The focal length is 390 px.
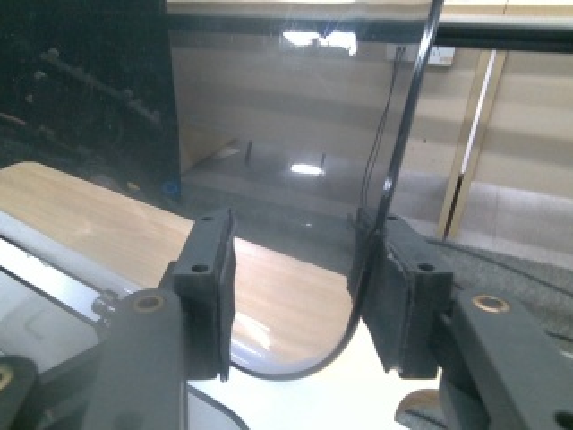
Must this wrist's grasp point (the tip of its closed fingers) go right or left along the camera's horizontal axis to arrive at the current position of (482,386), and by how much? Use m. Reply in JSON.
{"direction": "right", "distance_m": 0.028}

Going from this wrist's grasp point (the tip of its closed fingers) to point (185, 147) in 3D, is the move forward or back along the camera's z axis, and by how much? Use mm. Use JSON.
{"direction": "forward", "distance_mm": 46}

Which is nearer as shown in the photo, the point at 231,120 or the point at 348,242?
the point at 348,242

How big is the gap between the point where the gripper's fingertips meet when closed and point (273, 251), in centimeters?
2.1

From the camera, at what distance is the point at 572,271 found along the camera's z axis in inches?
50.87

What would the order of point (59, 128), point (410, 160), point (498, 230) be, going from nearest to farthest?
1. point (59, 128)
2. point (410, 160)
3. point (498, 230)

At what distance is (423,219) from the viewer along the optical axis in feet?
4.890

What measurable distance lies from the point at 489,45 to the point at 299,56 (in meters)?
0.735

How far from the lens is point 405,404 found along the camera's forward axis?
22.3cm

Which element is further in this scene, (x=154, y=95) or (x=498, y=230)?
(x=498, y=230)

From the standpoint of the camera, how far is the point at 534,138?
3.658 feet

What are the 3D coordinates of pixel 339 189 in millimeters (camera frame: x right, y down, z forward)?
(16, -8, 121)

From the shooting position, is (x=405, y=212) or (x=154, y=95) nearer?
(x=154, y=95)

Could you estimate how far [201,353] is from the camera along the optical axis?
2.98 inches

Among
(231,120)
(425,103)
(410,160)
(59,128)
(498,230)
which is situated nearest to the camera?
(231,120)

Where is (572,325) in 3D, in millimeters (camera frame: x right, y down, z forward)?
(788, 305, 1126)

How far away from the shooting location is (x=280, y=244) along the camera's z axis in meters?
0.131

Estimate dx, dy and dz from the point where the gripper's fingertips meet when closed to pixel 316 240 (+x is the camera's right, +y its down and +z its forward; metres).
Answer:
(0.008, 0.002, 0.011)

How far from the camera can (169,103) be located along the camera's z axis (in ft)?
0.526

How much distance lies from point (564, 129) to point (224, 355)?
1.265m

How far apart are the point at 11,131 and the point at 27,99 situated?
0.019 m

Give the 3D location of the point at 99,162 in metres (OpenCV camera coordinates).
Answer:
(-0.084, -0.024, 0.169)

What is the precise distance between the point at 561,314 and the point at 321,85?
132.3 centimetres

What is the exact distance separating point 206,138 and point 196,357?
3.88 inches

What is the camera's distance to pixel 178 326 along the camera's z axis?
6.0 cm

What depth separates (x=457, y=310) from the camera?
0.071m

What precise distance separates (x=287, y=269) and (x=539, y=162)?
125.0 centimetres
